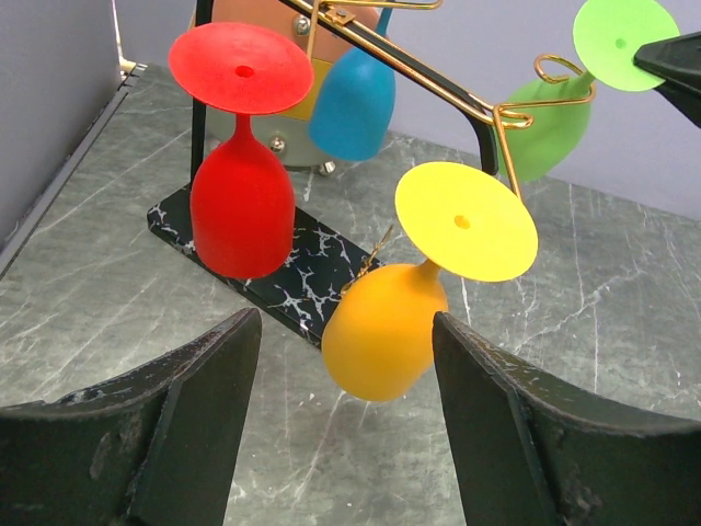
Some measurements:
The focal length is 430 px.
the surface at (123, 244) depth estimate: 46 cm
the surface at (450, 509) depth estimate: 40 cm
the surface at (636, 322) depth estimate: 63 cm
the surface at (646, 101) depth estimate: 69 cm
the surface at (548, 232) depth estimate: 71 cm
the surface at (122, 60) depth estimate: 66 cm
